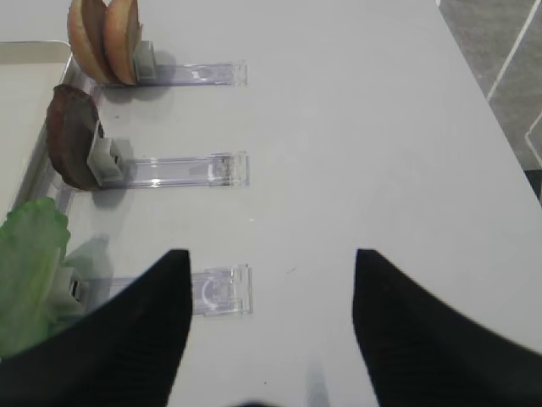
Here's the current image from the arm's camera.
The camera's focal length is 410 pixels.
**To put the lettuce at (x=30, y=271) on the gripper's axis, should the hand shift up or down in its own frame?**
down

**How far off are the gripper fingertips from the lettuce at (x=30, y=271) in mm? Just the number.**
213

